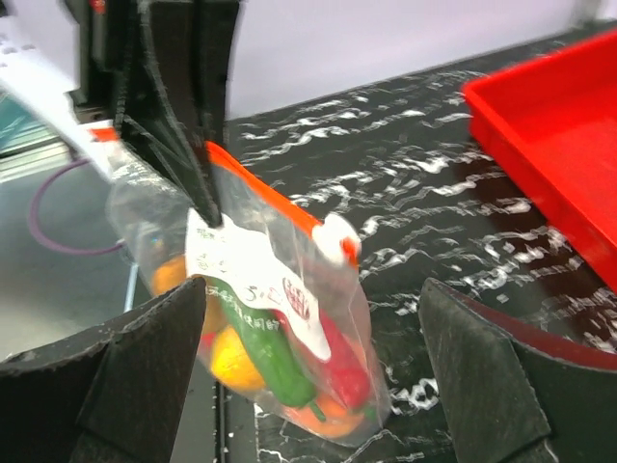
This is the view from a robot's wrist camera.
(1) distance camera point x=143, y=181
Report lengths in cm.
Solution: Somewhere near 26.5 cm.
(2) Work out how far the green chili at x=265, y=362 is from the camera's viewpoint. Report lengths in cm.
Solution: I'd estimate 24.2 cm.
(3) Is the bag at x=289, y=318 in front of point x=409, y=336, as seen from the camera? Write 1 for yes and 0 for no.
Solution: 1
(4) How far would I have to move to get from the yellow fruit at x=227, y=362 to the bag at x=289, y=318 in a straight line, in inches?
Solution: My estimate is 4.2 in.
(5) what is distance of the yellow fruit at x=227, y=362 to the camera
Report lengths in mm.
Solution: I'd say 283 mm.
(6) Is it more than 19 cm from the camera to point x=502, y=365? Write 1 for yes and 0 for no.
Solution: 0
